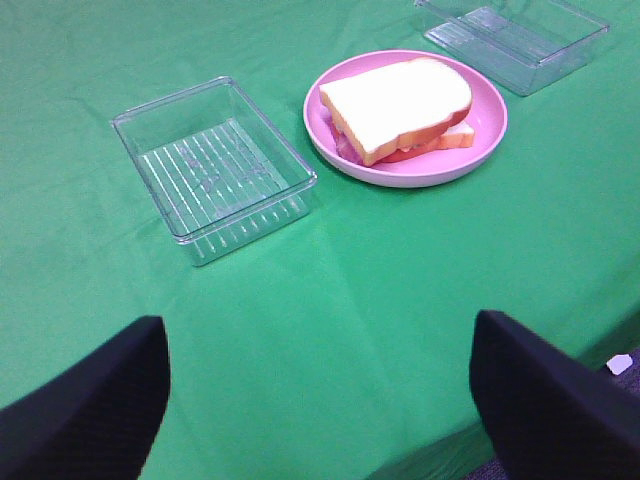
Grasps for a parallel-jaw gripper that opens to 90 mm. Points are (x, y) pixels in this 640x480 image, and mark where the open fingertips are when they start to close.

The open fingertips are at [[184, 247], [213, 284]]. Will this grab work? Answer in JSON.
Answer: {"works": false, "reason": "finger_hits_object"}

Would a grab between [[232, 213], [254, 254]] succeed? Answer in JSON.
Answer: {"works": true}

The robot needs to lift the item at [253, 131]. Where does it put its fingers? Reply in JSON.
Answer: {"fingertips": [[258, 165], [302, 149]]}

